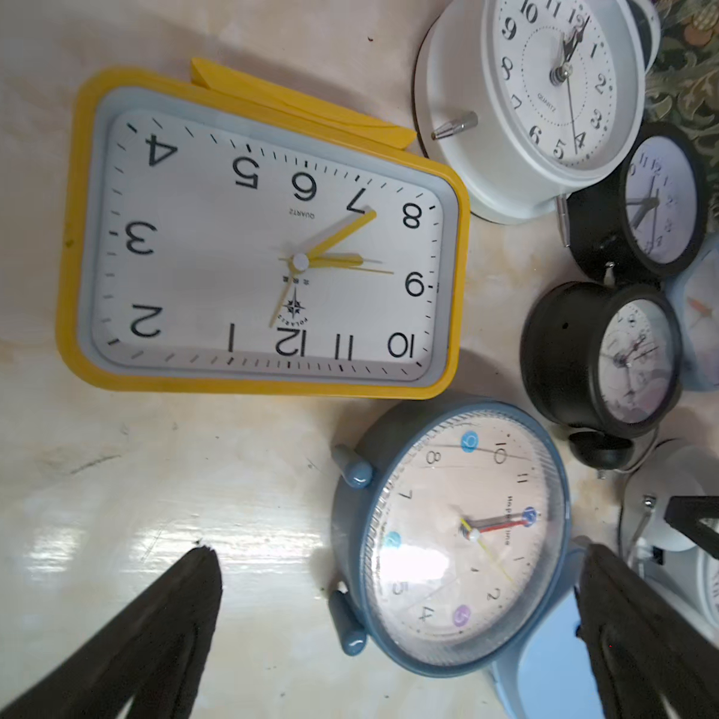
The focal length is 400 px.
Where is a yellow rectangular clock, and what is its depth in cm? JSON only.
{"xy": [261, 249], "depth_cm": 15.4}
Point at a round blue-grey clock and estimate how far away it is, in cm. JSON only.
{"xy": [454, 542], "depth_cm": 19.5}
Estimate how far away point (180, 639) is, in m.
0.085
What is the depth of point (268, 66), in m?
0.180
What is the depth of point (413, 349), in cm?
18.0
